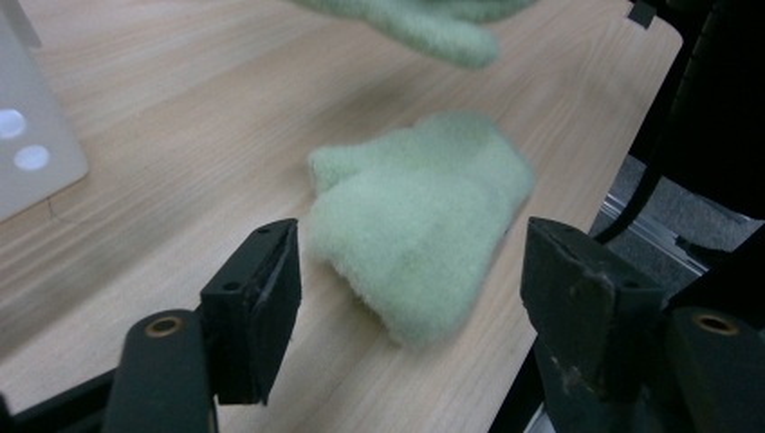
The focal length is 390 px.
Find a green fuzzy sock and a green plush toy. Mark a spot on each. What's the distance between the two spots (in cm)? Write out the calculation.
Green fuzzy sock: pixel (423, 190), depth ~ 15.4 cm
Green plush toy: pixel (437, 40), depth ~ 15.0 cm
Gap in the image plane ~ 5.8 cm
Depth gap = 15.4 - 15.0 = 0.4 cm
Straight-line distance = sqrt(gap in the image plane**2 + depth gap**2) = sqrt(5.8**2 + 0.4**2) = 5.8 cm
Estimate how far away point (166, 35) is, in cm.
20.0
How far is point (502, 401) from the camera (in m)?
0.140
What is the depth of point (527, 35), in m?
0.287
